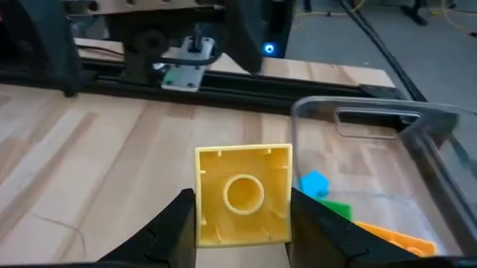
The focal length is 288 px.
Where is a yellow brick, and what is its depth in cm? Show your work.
Position in the image: (244, 195)
Endpoints: (243, 146), (244, 246)
Size in pixels = sqrt((244 - 243)**2 + (246 - 146)**2) = 100 px
Physical size ~ 3.2 cm
Depth = focal length * physical size / size in pixels = 288 * 3.2 / 100 = 9.2 cm
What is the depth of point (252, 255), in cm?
24.6
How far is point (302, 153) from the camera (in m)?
0.344
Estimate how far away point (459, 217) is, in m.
0.267
